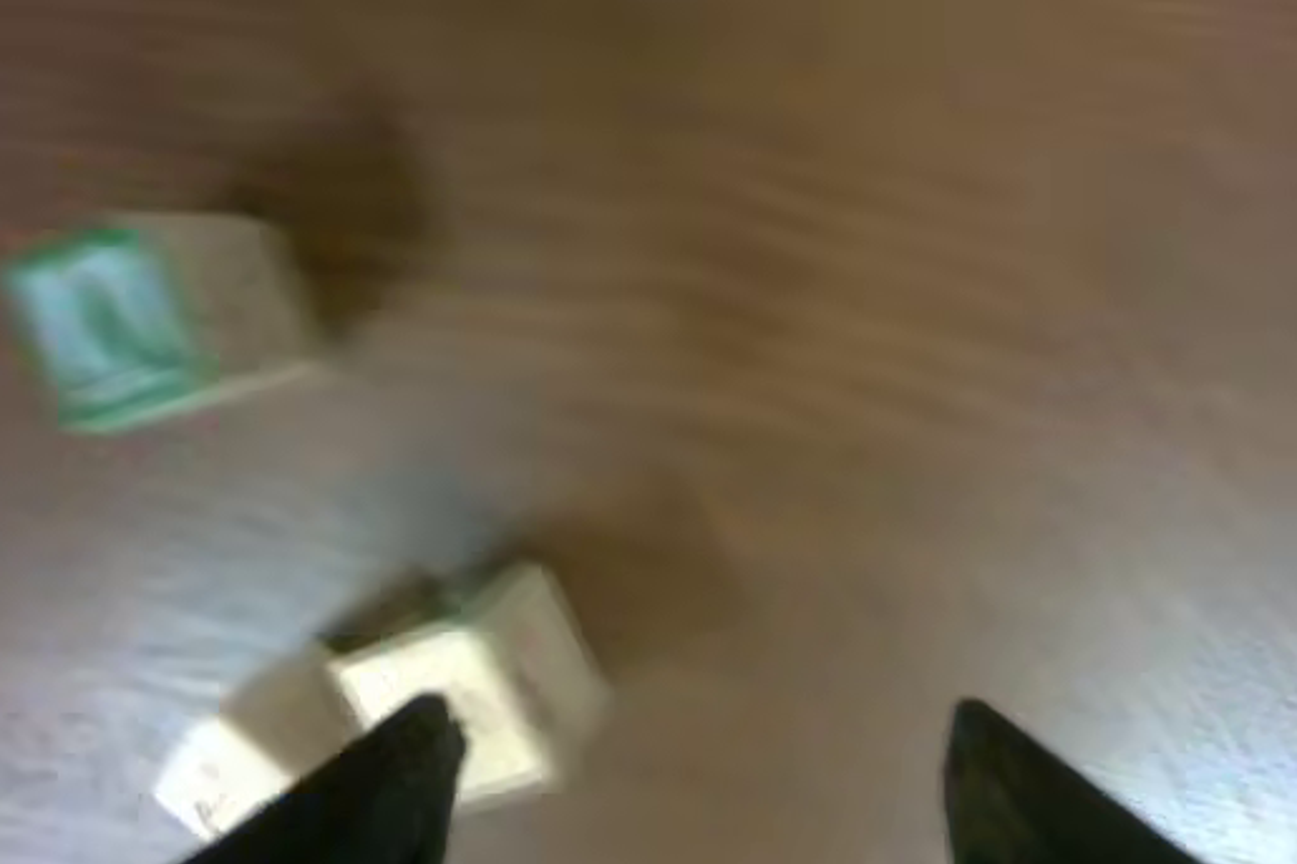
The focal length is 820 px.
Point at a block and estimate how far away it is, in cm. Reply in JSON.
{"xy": [157, 298], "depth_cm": 13.1}
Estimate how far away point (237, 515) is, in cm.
17.4
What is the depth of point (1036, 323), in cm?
13.4
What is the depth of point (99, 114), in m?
0.160
